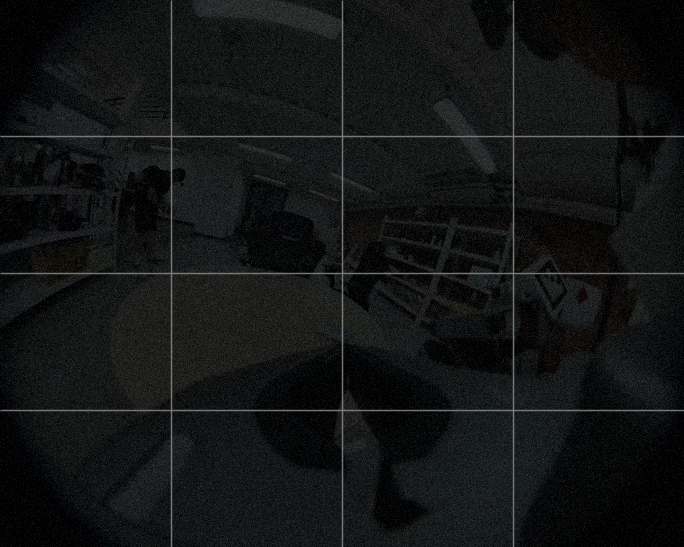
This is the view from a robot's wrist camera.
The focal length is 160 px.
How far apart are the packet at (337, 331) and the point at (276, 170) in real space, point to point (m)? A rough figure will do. 5.8
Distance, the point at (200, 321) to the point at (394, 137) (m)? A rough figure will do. 3.0
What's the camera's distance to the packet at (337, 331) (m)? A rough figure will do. 0.5
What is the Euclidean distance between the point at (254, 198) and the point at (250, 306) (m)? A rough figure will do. 5.6
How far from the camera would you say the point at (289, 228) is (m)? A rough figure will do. 0.9
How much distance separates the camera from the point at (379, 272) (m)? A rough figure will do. 1.5
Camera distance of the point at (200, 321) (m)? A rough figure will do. 0.4
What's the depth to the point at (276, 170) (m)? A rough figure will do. 4.6
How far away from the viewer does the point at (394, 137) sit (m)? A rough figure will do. 2.0
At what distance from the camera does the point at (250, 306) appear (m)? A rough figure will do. 0.5
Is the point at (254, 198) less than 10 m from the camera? Yes.
